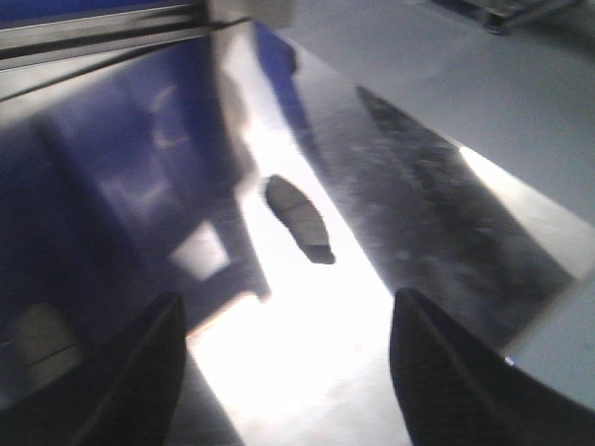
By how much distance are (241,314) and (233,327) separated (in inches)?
0.47

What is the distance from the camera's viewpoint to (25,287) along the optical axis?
38.0 cm

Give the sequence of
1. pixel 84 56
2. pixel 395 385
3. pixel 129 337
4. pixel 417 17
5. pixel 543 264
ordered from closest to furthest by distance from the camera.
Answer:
pixel 129 337, pixel 395 385, pixel 543 264, pixel 84 56, pixel 417 17

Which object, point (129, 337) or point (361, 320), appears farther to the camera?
point (361, 320)

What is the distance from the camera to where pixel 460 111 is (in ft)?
6.464

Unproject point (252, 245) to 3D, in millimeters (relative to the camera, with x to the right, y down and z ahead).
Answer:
(-39, 19, 412)

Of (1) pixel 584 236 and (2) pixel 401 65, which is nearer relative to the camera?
(1) pixel 584 236

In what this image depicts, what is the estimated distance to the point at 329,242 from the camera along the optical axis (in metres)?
0.417

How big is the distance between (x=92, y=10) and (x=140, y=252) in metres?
0.413

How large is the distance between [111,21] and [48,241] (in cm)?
35.9

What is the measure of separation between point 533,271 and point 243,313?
0.239 m

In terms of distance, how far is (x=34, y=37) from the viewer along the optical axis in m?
0.599

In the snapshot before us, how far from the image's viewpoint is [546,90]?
201.4cm

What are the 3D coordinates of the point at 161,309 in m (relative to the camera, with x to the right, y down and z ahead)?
(-0.029, 0.018, 0.104)

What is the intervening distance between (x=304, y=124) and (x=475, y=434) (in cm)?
48.2

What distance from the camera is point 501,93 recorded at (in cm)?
204.3

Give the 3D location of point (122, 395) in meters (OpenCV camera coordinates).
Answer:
(-0.027, 0.026, 0.076)

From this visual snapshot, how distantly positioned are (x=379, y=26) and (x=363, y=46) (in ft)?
0.745

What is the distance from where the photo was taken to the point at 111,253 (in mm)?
406

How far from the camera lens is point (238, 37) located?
0.671 m

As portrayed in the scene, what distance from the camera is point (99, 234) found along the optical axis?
42.0 cm

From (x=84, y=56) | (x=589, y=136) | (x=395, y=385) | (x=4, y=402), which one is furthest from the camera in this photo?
(x=589, y=136)

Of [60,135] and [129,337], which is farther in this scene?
[60,135]
